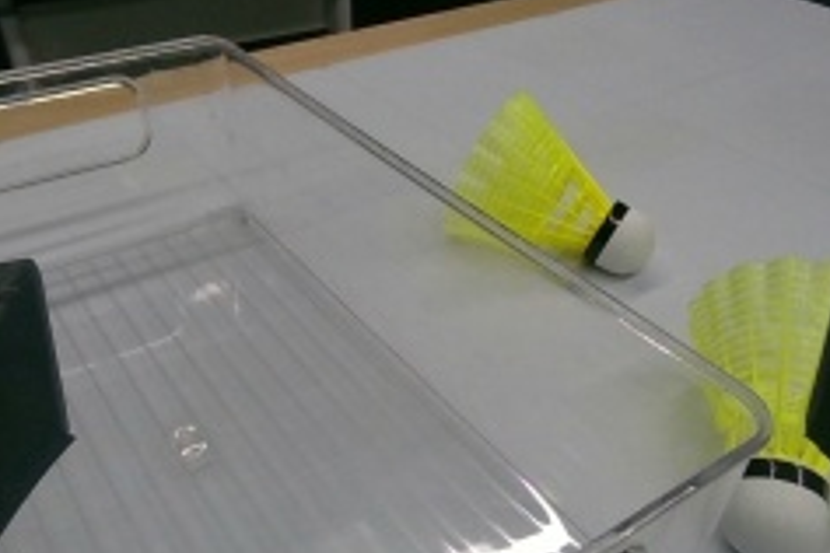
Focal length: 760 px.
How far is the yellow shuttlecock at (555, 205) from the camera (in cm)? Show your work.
Actual size ≈ 8.0 cm
Opposite edges: (484, 134), (625, 275)
Size in pixels = sqrt((625 - 484)^2 + (275 - 134)^2) = 199 px
Distance = focal length * actual size / size in pixels = 760 * 8.0 / 199 = 30.6 cm
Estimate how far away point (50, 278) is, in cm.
29.9
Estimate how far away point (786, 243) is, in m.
0.332
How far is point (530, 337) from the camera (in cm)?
19.9
